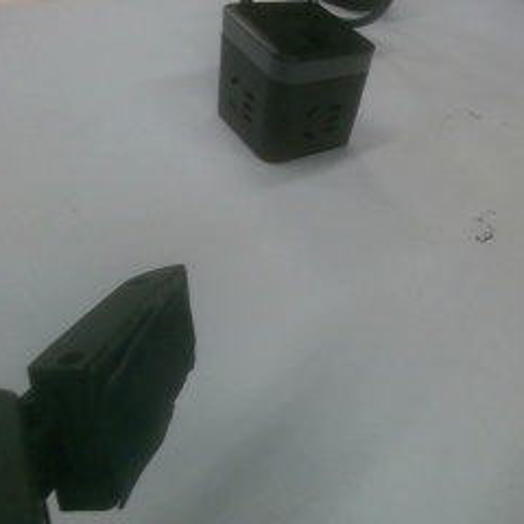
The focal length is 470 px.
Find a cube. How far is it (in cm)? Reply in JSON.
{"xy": [293, 92], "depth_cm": 21.7}
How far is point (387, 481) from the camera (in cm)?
14.6
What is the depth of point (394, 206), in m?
0.24
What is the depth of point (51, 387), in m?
0.06
